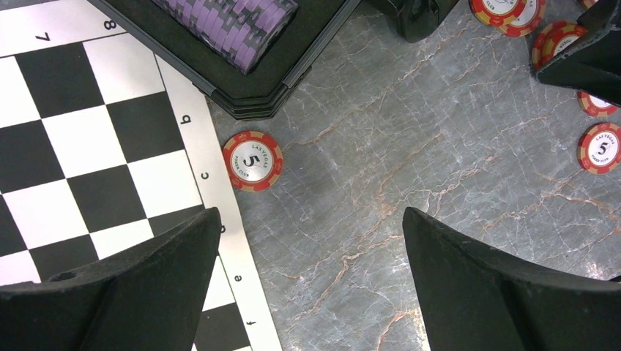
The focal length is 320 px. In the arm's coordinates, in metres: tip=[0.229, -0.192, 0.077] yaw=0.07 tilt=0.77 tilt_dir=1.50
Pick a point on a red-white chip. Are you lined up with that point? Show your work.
Red-white chip: at (600, 109)
Spot straight below the gripper: (298, 191)
Offset right in the image: about 0.230 m
Offset up in the image: about 0.057 m
Image right, in the arm's axes = (cos(yaw), sin(yaw)) = (cos(0.07), sin(0.07)) = (0.998, 0.070)
Image up, in the arm's axes = (-sin(yaw), cos(yaw)) = (-0.070, 0.998)
Move = offset right * image right + offset up * image up = 0.230 * (0.998, 0.070) + 0.057 * (-0.070, 0.998) = (0.226, 0.073) m
Target = tip + move = (0.229, -0.192) + (0.226, 0.073) = (0.455, -0.119) m
Distance to move = sqrt(0.226^2 + 0.073^2) = 0.237 m
Lined up (within 0.02 m)? 0.237 >= 0.02, so no
